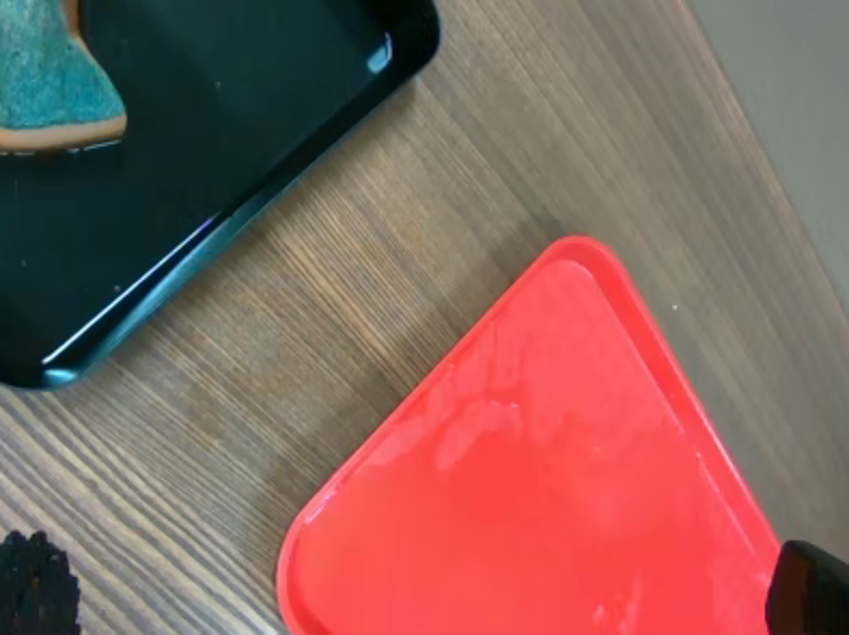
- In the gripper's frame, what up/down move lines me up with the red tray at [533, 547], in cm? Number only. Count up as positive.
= -24.0
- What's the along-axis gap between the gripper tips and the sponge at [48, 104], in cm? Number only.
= 20.8
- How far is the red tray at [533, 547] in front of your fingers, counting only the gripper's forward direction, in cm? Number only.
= 26.2
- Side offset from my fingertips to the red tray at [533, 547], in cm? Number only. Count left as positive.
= -7.0
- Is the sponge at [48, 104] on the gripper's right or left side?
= left
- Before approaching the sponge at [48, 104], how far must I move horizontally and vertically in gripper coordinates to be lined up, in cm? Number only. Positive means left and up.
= (14.4, 3.4)
